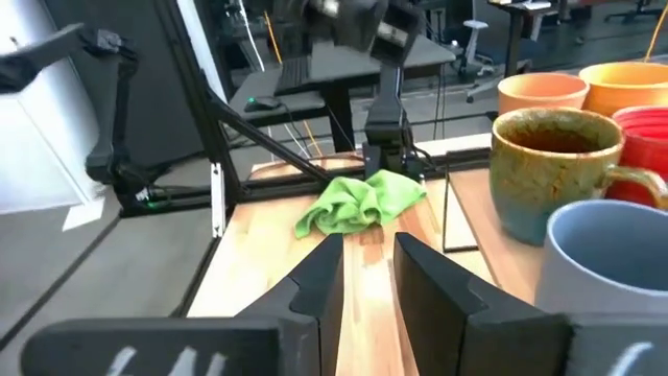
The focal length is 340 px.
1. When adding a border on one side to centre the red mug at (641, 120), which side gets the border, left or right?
right
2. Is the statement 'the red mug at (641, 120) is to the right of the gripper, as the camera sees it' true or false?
true
